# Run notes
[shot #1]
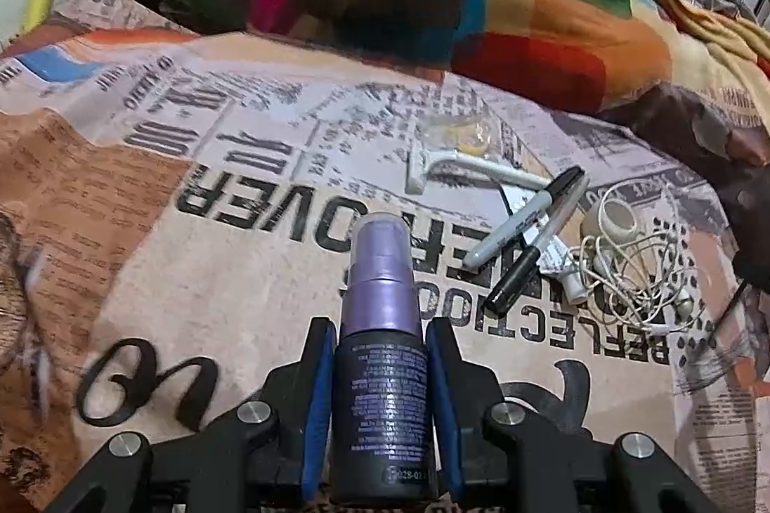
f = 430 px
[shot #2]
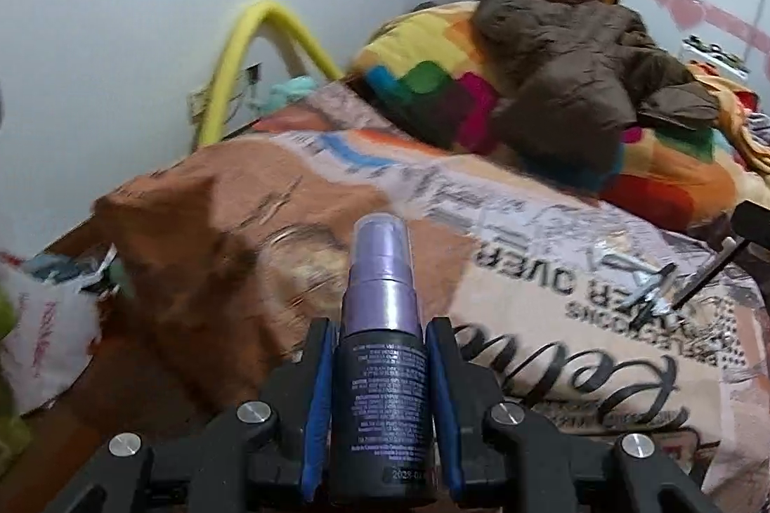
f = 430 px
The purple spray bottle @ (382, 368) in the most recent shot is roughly 2.3 cm across.
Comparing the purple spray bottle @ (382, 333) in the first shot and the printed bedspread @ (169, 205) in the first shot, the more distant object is the printed bedspread.
